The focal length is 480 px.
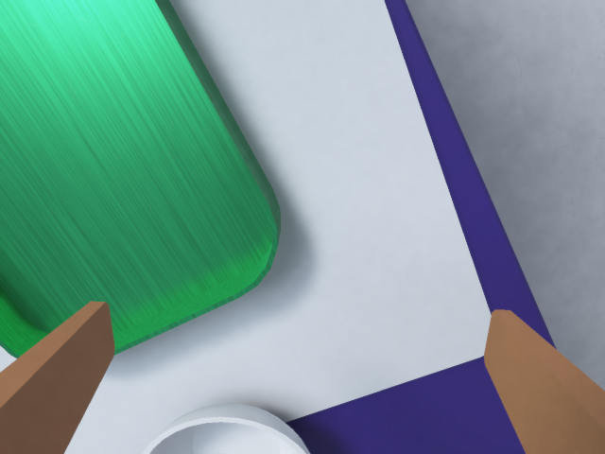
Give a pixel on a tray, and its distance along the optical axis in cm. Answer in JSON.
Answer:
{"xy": [120, 174], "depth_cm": 21.8}

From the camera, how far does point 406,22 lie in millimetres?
200

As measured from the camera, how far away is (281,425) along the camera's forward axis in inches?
9.26

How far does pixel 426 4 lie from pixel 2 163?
775mm

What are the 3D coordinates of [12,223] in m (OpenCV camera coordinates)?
(-0.138, -0.002, 0.227)

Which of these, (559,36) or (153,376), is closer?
(153,376)

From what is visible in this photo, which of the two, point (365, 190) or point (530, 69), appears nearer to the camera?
point (365, 190)

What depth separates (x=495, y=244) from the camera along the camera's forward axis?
0.763 ft

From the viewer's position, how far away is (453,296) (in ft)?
0.785

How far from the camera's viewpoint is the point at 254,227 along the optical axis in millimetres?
226

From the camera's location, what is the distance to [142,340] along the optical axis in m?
0.223

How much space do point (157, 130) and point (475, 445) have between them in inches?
9.56

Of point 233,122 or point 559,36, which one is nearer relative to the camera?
point 233,122

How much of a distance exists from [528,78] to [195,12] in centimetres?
81.3

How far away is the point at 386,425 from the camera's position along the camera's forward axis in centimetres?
27.0

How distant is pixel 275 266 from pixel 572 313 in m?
0.982

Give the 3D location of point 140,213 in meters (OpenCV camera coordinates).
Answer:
(-0.076, -0.006, 0.224)

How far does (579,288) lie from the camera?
0.988m
